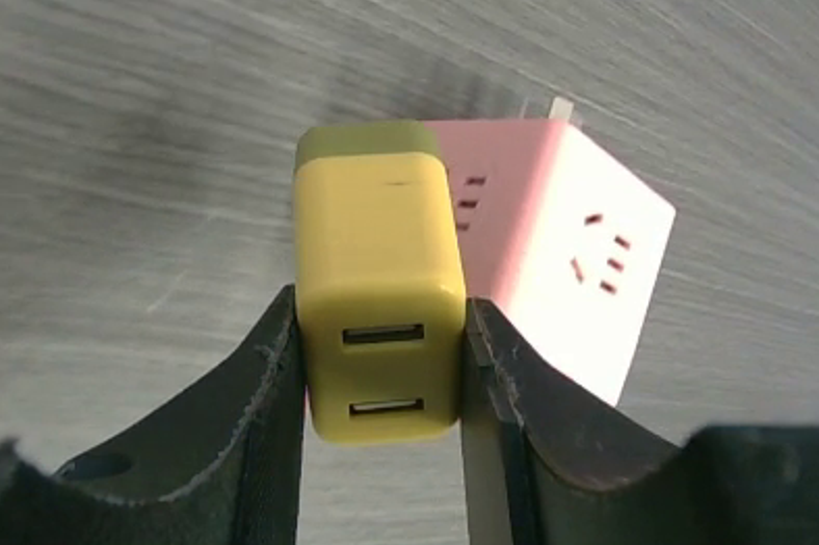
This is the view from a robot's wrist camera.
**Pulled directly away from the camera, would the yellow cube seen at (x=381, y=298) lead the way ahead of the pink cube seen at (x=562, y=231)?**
no

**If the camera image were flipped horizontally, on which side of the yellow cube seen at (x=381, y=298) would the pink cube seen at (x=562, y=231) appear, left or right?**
left

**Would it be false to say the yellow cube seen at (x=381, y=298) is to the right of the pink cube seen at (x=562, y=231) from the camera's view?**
yes

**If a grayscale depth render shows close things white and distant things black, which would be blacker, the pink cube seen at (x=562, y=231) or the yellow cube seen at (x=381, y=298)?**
the pink cube

